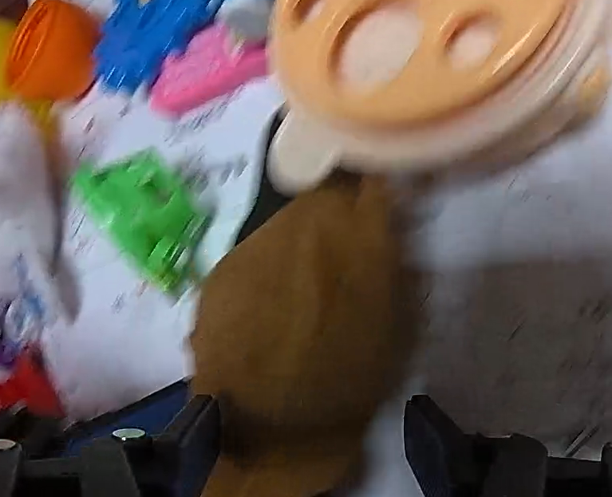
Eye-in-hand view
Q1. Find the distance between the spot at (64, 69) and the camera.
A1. 13.0 in.

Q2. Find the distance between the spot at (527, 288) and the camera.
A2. 6.4 in.

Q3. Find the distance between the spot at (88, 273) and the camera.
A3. 12.5 in.

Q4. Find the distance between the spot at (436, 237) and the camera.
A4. 7.3 in.

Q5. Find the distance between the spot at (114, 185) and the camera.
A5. 8.8 in.

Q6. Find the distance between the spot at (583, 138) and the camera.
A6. 6.2 in.

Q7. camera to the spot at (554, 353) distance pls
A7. 6.0 in.

